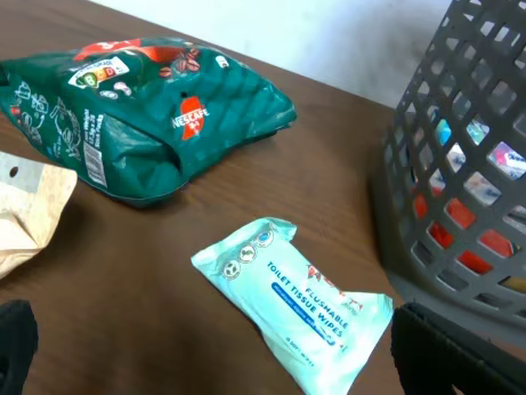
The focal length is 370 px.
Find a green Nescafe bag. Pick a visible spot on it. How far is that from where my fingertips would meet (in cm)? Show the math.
Where the fingertips would meet: at (209, 321), depth: about 9.5 cm
Green Nescafe bag: at (135, 109), depth: about 27.6 cm
Ahead = object depth - fingertip depth = 27.6 - 9.5 = 18.1 cm
Right of the fingertips: about -5.7 cm
Down from the fingertips: about -9.4 cm
Straight-line distance = sqrt(ahead^2 + right^2 + down^2) = sqrt(18.1^2 + (-5.7)^2 + (-9.4)^2) = 21.2 cm
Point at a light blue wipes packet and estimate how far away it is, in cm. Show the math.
Pixel: (322, 324)
Edge pixels: (244, 226), (364, 363)
Size in the image = sqrt((364 - 244)^2 + (363 - 226)^2) = 182 px
Real size: about 11.6 cm
Depth = focal length * real size / size in the image = 370 * 11.6 / 182 = 23.6 cm
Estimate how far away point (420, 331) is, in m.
0.08
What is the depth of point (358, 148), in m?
0.47
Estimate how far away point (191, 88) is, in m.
0.32
